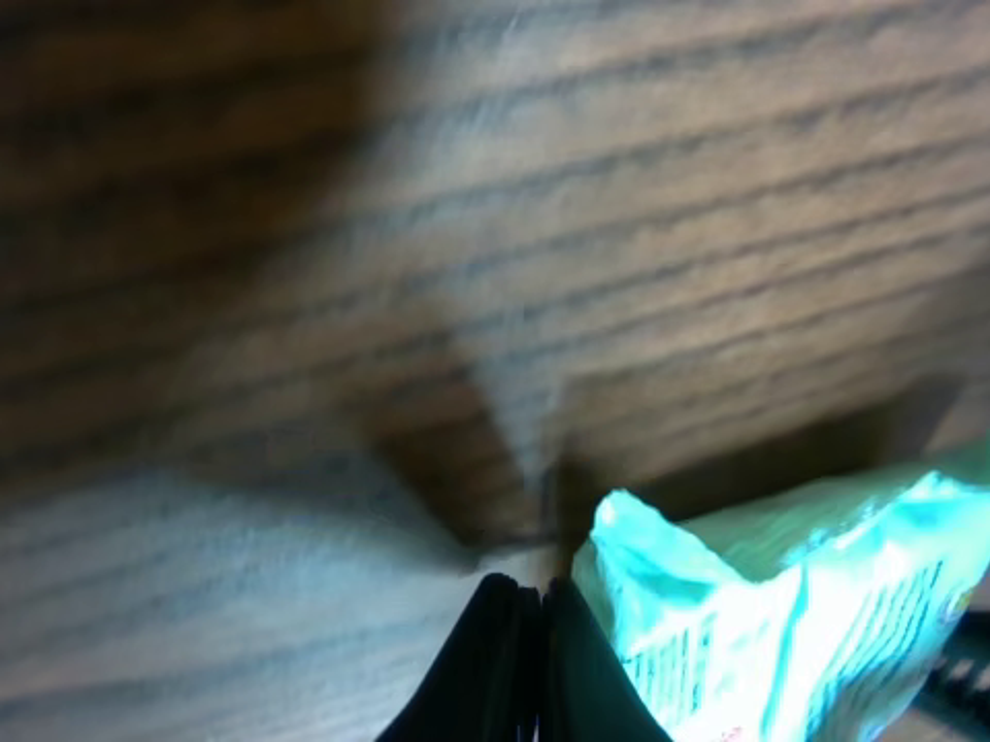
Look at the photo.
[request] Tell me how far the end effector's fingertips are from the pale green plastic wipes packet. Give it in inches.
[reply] 1.4
